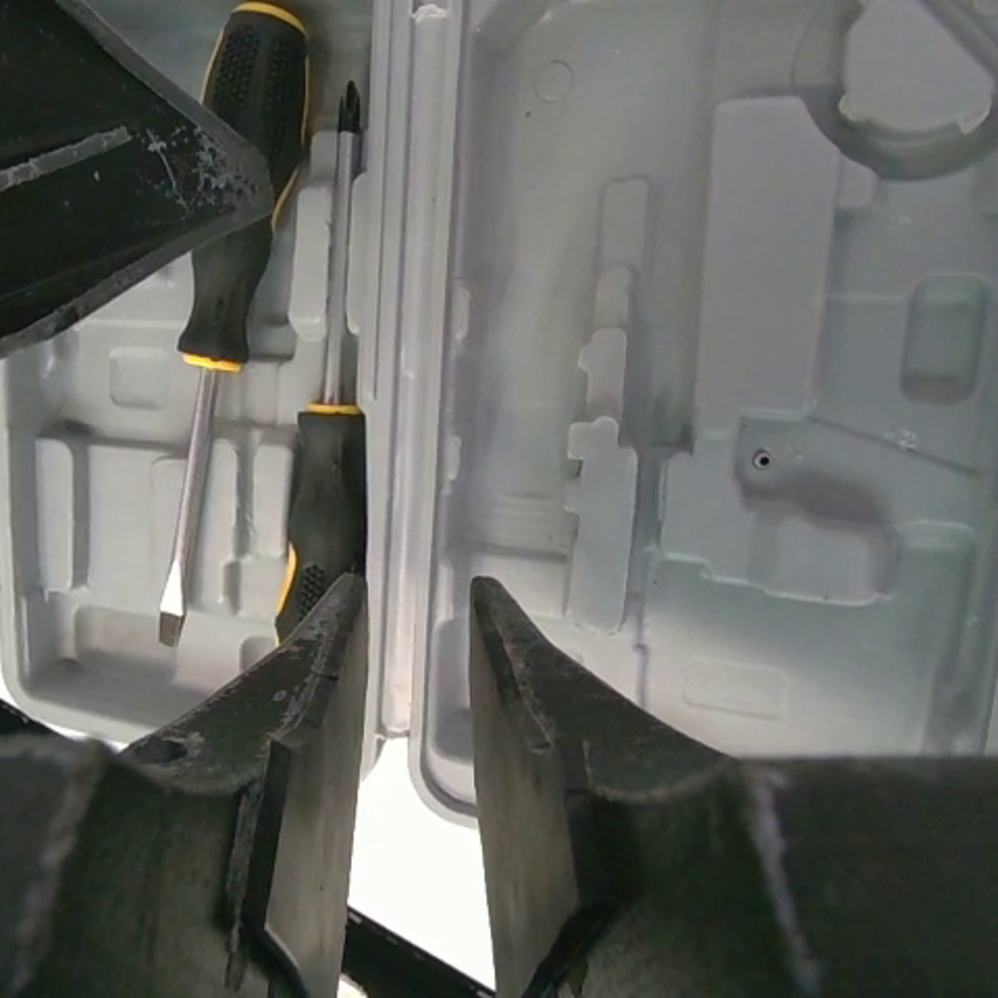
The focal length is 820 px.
Input: Does dragging the tool case at (718, 302) leftward take it away from the middle of the image?
Output: no
Input: Is the strip of image to the left of the screwdriver at (256, 88) narrower than the strip to its right?
Output: yes
Input: To centre the tool case at (718, 302) in the photo, should the tool case at (718, 302) be slid right or left, as seen from the camera?
Output: left
